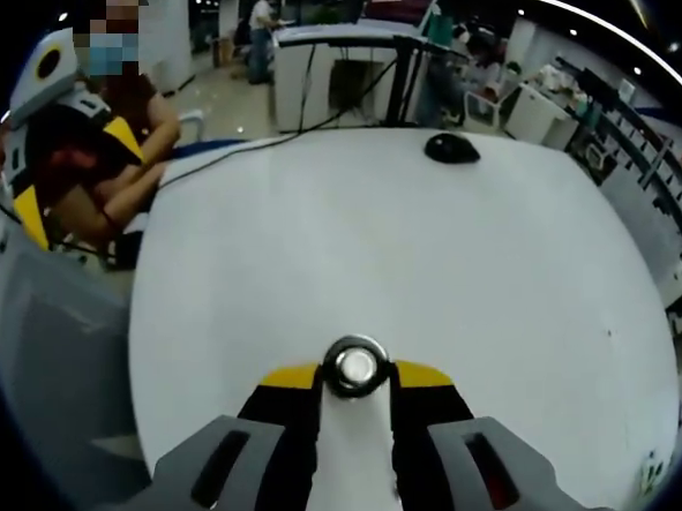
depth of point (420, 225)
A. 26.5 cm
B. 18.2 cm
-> A
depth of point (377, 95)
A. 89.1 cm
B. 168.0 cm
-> B
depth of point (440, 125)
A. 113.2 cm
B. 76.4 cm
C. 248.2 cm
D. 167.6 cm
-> D
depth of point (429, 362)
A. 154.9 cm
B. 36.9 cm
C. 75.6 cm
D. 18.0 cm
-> D
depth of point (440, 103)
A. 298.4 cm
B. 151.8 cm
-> B
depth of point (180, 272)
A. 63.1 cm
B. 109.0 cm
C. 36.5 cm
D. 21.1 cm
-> D
